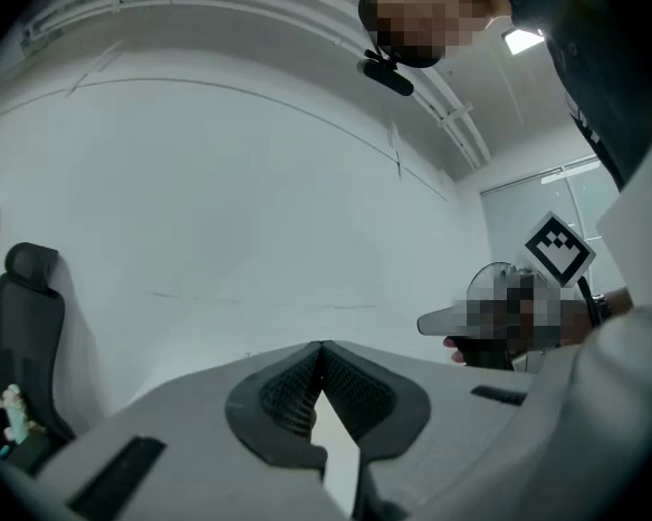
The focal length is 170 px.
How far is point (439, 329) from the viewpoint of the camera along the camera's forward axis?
0.151 meters

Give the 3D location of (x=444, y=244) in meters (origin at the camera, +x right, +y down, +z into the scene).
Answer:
(1.151, -0.149, 1.454)

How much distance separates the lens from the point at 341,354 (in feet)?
0.289

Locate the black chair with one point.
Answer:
[20, 320]

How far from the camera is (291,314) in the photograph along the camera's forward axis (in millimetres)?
675

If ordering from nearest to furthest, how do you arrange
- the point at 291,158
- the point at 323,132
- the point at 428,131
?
the point at 291,158 < the point at 323,132 < the point at 428,131

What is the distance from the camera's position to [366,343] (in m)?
0.852

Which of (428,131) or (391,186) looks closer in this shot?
(391,186)

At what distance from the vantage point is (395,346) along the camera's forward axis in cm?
96.3

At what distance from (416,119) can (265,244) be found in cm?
241.2

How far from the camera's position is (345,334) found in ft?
2.596

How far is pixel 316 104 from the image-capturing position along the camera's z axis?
89.9 cm

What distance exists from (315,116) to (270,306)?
3.741ft

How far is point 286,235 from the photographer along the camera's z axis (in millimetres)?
704

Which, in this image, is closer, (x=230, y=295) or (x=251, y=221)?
(x=230, y=295)

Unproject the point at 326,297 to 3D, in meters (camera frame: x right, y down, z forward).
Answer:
(0.003, 0.170, 0.764)

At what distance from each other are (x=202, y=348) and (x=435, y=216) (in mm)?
1912

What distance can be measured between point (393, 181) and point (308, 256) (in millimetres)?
914

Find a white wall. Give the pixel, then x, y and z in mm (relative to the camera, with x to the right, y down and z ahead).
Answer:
(238, 199), at (-358, -253, 617)
